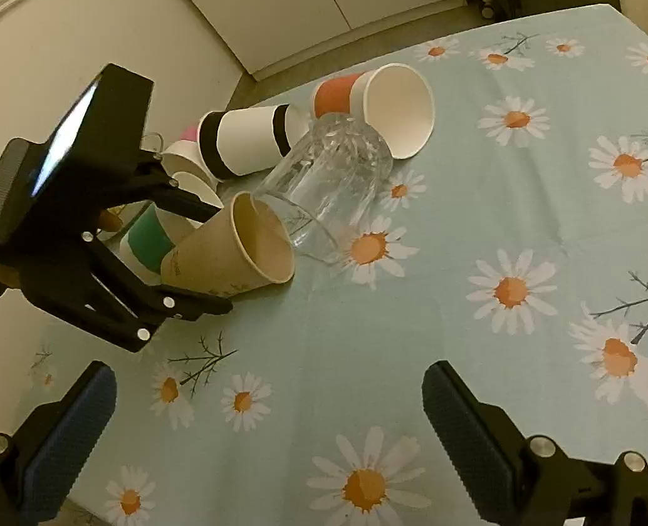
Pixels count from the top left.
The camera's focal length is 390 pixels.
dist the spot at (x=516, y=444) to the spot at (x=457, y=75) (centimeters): 34
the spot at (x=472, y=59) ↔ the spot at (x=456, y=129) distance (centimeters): 11
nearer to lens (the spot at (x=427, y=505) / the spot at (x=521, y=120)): spot at (x=427, y=505)
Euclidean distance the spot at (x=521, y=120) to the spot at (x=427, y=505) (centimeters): 27
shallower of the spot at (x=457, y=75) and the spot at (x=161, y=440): spot at (x=161, y=440)
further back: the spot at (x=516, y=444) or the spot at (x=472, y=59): spot at (x=472, y=59)
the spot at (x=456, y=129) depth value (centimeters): 29
